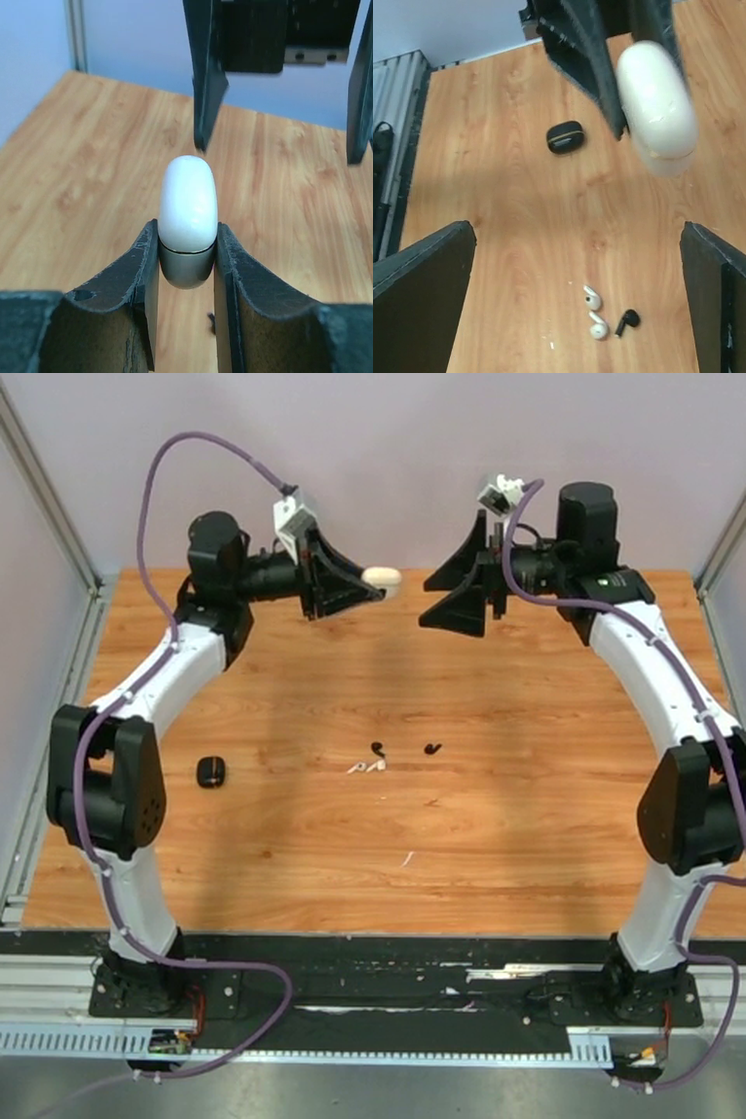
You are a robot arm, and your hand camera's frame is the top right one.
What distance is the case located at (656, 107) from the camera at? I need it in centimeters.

Around 15.0 cm.

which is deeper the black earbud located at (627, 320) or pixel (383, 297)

The black earbud located at (627, 320).

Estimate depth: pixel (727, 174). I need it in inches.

Around 19.3 in.

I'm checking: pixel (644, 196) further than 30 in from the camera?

No.

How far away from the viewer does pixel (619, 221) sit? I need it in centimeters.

Around 50.3 cm.

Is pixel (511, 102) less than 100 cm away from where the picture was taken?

Yes.

